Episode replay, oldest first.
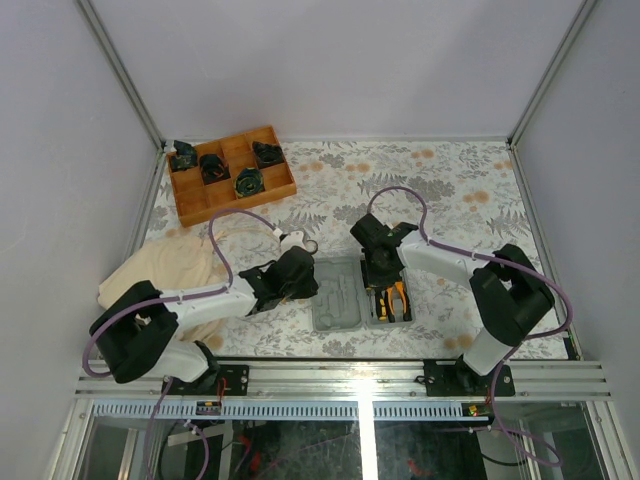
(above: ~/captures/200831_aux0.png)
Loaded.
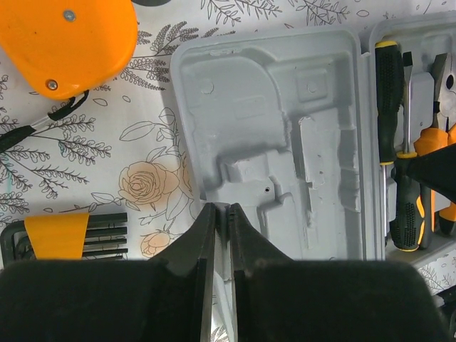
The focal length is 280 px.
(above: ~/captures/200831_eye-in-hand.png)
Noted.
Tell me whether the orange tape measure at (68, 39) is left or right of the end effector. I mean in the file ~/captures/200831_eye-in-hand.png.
left
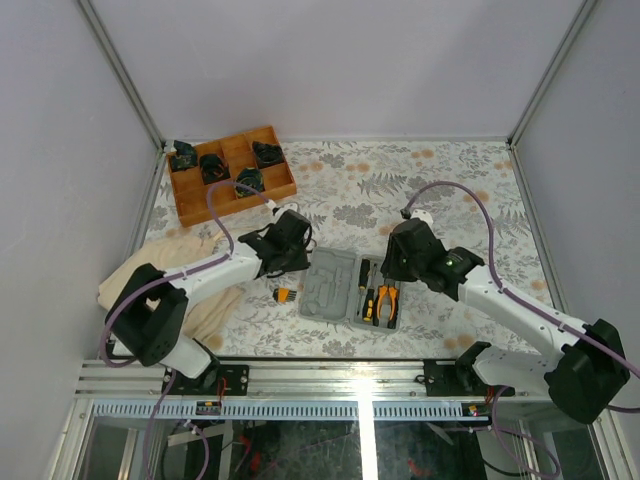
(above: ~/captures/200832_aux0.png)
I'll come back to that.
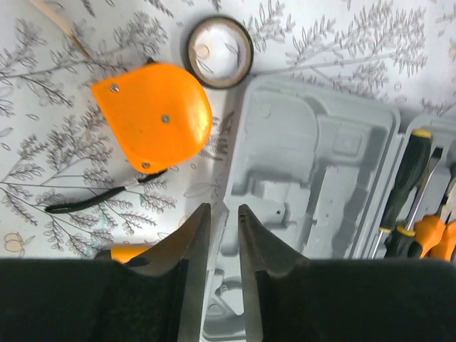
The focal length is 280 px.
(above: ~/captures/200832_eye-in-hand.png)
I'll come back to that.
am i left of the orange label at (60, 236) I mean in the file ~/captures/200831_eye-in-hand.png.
no
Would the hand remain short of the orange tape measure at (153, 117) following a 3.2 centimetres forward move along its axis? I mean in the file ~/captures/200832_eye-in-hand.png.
yes
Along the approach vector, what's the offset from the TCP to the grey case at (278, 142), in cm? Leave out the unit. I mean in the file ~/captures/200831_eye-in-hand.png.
5.5
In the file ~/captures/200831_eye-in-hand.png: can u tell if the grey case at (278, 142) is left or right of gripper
right
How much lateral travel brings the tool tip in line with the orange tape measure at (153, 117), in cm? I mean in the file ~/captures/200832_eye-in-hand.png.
left: 3.9
